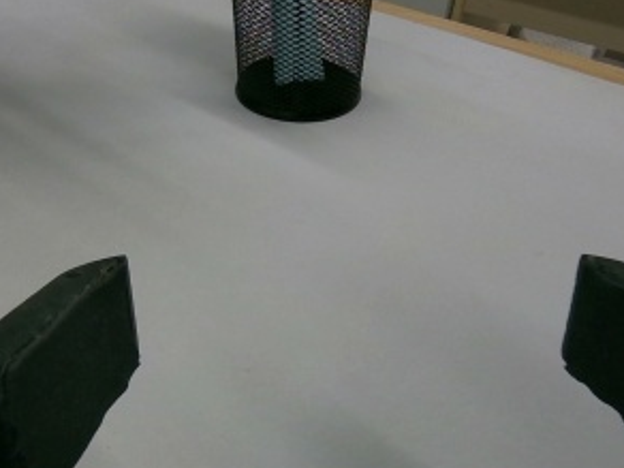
I need to know which of pixel (167, 105) and the blue handle at pixel (295, 37) is farther from the camera.
=> pixel (167, 105)
Less than 20 centimeters from the camera: is that where pixel (161, 54) is?
=> no
Need depth of pixel (293, 390) from the camera.
=> 15.6 centimeters
Which has the lower depth value, pixel (60, 332) or pixel (184, 9)?
=> pixel (60, 332)
distance camera pixel (206, 313)
=> 17.8 centimeters
Is pixel (432, 370) at less than 40 centimeters from the camera?
=> yes
